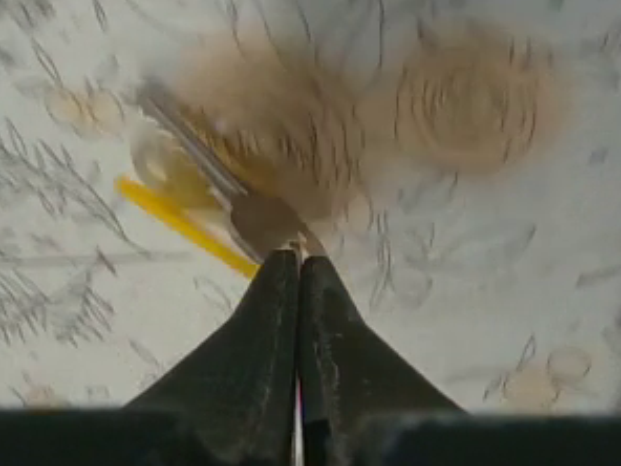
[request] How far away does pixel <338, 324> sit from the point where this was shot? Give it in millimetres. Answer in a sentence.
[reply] Relative to the camera, pixel <338, 324> sits at a depth of 108 millimetres.
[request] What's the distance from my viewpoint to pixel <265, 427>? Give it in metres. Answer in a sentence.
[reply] Pixel <265, 427> sits 0.075 metres from the camera.
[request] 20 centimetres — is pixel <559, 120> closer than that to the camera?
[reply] Yep.
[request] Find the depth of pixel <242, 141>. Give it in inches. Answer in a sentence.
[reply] The distance from the camera to pixel <242, 141> is 6.7 inches.
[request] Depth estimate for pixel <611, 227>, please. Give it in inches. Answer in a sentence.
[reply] Pixel <611, 227> sits 6.1 inches from the camera.
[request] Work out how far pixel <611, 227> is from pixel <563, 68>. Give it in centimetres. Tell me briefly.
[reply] Straight-line distance, pixel <611, 227> to pixel <563, 68>: 3.3 centimetres.
